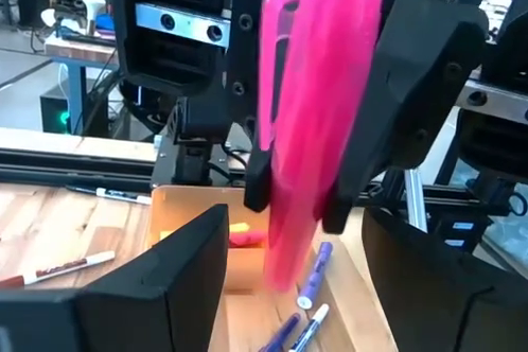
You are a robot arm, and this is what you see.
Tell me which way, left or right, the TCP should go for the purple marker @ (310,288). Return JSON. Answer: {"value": "right"}
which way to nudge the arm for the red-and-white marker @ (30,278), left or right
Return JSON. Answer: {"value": "left"}
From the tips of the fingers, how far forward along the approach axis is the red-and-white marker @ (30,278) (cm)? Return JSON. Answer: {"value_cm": 20.0}
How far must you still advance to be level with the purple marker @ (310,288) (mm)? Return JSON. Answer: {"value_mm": 240}
